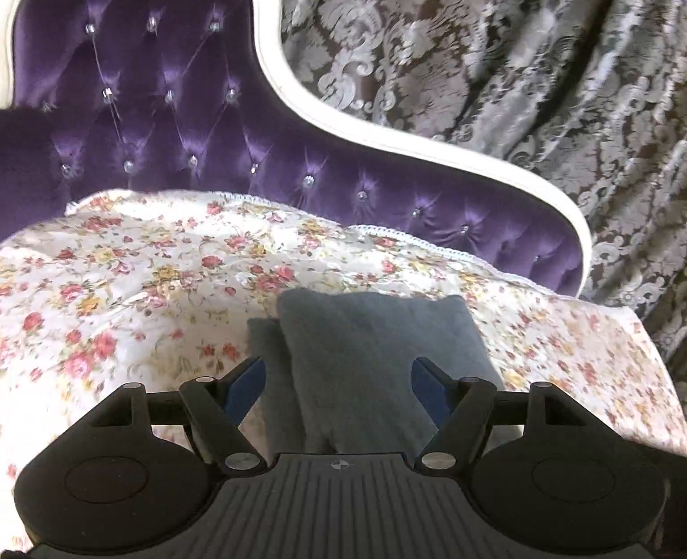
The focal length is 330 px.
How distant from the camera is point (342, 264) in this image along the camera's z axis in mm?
409

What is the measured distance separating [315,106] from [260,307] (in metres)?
0.347

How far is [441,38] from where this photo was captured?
419 mm

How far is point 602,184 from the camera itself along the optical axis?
532 millimetres

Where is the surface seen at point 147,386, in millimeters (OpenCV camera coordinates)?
(-138, 75, 197)

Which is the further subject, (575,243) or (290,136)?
(575,243)

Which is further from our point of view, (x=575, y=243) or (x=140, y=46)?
(x=575, y=243)

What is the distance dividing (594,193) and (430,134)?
15.74 inches

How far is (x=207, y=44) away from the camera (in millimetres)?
362

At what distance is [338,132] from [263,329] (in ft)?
1.175

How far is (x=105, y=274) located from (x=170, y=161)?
0.241 meters

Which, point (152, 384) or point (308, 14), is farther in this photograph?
point (308, 14)

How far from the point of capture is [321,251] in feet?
1.349

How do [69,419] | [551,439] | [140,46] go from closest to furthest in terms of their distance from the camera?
[551,439]
[69,419]
[140,46]

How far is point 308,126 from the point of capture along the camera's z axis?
1.562 feet

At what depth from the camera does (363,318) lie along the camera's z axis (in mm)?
290

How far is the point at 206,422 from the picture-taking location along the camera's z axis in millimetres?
71

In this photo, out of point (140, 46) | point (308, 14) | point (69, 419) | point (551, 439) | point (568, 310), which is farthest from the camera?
point (568, 310)

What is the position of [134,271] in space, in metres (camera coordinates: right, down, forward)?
(-0.206, -0.009, 0.282)

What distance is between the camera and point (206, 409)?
3.02 inches

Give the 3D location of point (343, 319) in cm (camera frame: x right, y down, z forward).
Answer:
(0.0, 3.4, 28.2)

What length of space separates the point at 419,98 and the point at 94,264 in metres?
0.525

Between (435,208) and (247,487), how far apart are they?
1.735 feet
